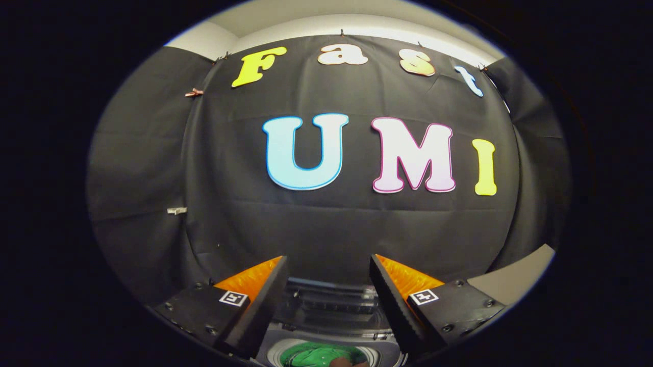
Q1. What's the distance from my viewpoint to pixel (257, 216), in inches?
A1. 23.8 in

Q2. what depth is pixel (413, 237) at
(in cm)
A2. 56.7 cm

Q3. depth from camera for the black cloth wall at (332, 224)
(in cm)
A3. 58.7 cm

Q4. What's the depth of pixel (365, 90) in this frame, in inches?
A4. 21.4 in

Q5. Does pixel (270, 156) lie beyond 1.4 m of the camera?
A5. No

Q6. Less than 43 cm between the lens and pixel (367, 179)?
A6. No

